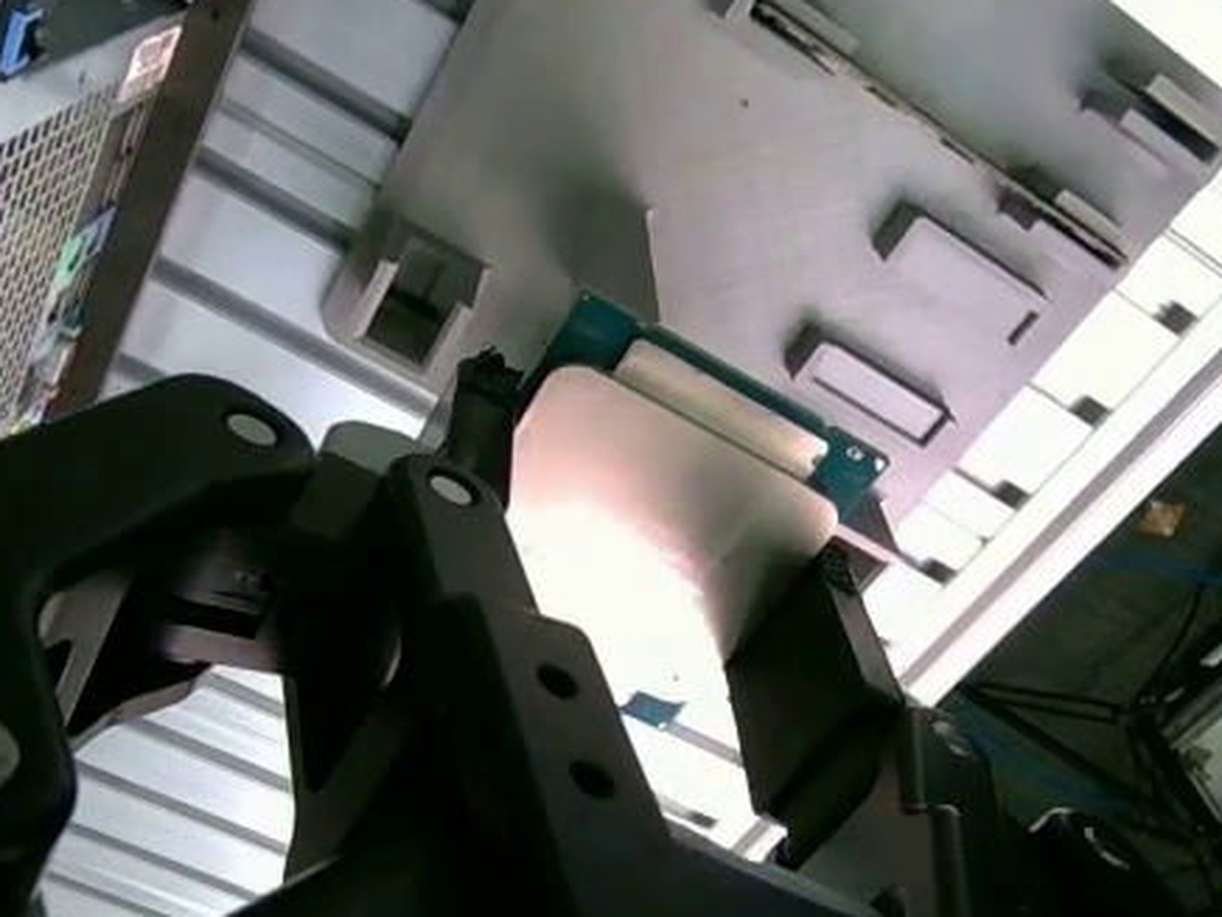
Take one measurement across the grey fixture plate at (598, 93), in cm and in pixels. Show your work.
True size ≈ 21.9 cm
Opposite edges: (467, 25), (1115, 285)
Apparent size = √((1115 - 467)² + (285 - 25)²) = 698 px
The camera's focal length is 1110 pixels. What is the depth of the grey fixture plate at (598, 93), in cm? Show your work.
Depth = focal length × true size / apparent size = 1110 × 21.9 / 698 = 34.8 cm
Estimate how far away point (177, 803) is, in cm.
50.9
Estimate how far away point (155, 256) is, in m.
0.350
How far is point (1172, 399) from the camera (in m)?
0.386
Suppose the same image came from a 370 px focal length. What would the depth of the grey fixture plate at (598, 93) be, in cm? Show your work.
Depth = focal length × true size / apparent size = 370 × 21.9 / 698 = 11.6 cm
